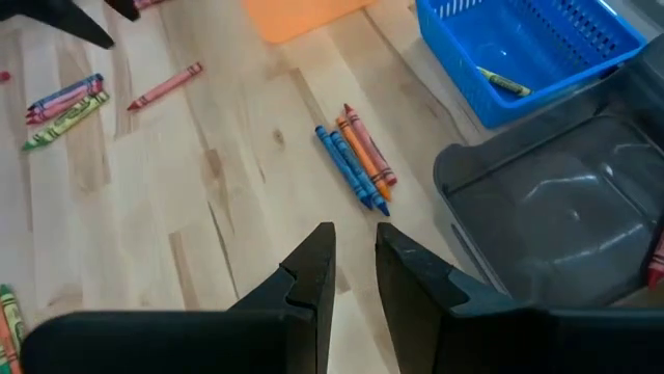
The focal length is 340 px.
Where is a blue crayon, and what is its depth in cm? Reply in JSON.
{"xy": [342, 145], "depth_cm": 29.8}
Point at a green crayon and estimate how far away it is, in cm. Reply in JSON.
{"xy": [90, 103], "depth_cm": 37.2}
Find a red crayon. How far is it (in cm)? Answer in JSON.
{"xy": [194, 69], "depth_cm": 36.8}
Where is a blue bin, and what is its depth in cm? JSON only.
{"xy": [547, 42], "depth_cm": 30.1}
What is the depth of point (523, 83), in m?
0.30
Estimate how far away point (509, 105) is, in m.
0.23
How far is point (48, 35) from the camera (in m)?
0.43
